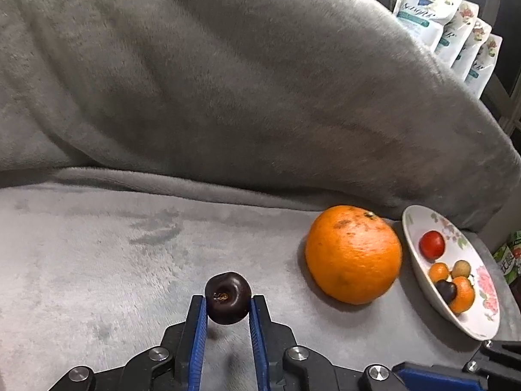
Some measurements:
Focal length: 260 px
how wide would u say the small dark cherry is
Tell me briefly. Around 2.0 cm across.
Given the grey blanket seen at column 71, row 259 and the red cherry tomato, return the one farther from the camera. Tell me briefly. The red cherry tomato is deeper.
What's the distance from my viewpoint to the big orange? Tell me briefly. 14.6 cm from the camera.
